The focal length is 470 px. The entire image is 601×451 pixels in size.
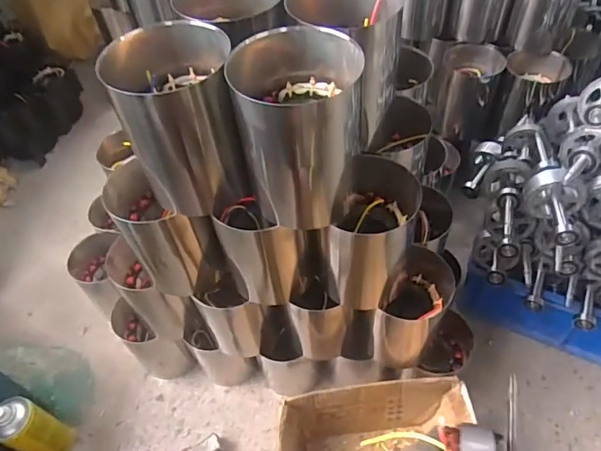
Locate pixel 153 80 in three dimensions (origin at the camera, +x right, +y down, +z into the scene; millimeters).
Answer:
(-154, -152, 496)

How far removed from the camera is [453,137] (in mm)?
1052

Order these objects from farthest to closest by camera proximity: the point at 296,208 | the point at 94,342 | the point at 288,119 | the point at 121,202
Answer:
the point at 94,342, the point at 121,202, the point at 296,208, the point at 288,119

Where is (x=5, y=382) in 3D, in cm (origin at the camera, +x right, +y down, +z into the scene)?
(-45.9, 24.5, 73.9)

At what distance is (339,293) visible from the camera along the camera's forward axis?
0.63 meters

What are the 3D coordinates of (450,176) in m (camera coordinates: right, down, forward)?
(0.323, -0.106, 1.006)

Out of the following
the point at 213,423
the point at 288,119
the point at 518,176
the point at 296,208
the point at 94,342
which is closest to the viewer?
the point at 288,119

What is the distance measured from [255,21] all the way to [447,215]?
401 millimetres

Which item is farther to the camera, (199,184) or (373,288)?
(373,288)

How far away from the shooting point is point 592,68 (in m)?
0.96

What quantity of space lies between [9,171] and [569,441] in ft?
4.57

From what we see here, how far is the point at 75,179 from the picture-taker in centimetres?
119.2

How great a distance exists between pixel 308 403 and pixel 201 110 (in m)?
0.48

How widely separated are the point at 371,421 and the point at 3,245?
0.93 m

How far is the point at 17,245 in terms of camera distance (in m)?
1.11

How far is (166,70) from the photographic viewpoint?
0.50m

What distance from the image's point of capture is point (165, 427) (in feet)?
2.75

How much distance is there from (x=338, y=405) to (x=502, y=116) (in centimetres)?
68.7

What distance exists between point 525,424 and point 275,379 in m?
0.44

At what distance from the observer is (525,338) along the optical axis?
0.90 m

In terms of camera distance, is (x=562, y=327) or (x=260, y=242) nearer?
(x=260, y=242)

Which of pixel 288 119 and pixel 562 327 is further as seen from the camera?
pixel 562 327

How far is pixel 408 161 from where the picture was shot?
603mm
